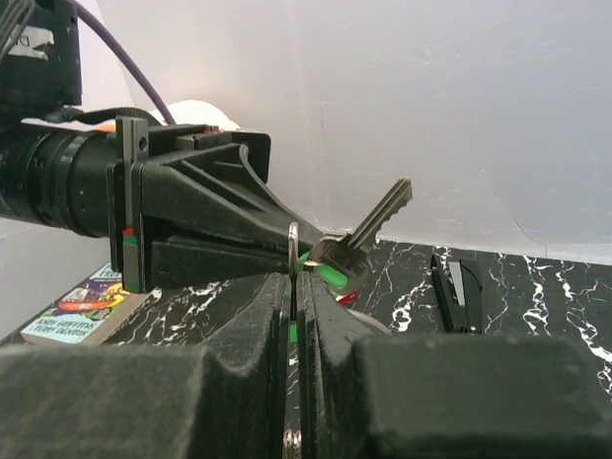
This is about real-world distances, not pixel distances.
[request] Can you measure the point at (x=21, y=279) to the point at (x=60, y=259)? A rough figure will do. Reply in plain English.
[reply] The 3D distance between the point at (x=21, y=279) and the point at (x=60, y=259) comes to 0.07 m.
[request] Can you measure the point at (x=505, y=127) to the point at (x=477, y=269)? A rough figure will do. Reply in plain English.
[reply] The 3D distance between the point at (x=505, y=127) and the point at (x=477, y=269) comes to 0.20 m.
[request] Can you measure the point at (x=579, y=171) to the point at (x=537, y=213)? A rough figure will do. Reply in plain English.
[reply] The 3D distance between the point at (x=579, y=171) and the point at (x=537, y=213) comes to 0.08 m.
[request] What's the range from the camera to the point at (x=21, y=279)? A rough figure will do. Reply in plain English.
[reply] The point at (x=21, y=279) lies at roughly 0.64 m from the camera.
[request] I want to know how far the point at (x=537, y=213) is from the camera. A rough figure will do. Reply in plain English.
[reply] The point at (x=537, y=213) sits 0.56 m from the camera.
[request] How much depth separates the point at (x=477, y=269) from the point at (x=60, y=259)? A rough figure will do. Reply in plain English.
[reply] Along the viewing axis, the point at (x=60, y=259) lies beyond the point at (x=477, y=269) by 0.16 m.
